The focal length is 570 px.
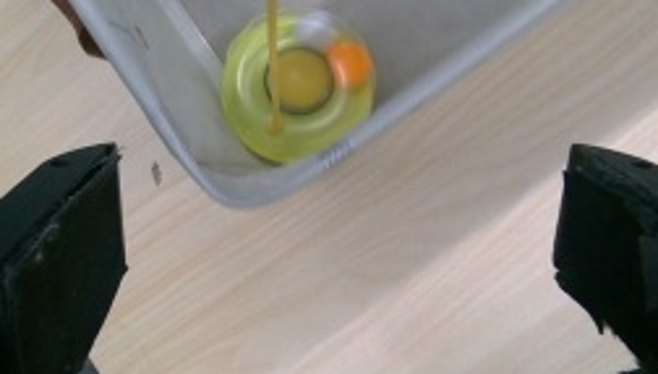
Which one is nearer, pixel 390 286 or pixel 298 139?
pixel 298 139

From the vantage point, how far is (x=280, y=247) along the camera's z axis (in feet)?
1.21

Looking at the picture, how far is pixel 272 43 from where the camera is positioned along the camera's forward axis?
0.30m

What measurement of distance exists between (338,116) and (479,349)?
0.569 ft

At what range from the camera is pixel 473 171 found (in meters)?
0.36

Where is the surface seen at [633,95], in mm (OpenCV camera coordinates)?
(184, -56, 352)

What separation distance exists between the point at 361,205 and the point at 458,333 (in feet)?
0.33

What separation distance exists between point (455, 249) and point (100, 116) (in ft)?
0.81

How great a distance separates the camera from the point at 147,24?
24.6 centimetres

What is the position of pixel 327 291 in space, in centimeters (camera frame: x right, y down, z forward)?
(-0.2, 6.6, 36.7)

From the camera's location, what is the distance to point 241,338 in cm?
37.2

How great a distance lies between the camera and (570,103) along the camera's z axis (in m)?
0.35

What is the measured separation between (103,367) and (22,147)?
0.16 meters

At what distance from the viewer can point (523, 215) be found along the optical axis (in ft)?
1.18

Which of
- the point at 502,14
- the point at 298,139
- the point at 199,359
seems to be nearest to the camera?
the point at 298,139

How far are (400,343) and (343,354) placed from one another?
3.7 cm

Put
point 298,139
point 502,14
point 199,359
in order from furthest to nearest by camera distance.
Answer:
point 199,359 → point 502,14 → point 298,139

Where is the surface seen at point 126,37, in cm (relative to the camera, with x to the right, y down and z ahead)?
(-6.7, -4.9, 18.0)

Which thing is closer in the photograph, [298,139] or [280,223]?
[298,139]

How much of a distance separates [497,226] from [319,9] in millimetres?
176

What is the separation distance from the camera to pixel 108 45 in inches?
6.67

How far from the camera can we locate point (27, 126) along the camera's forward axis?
372 mm
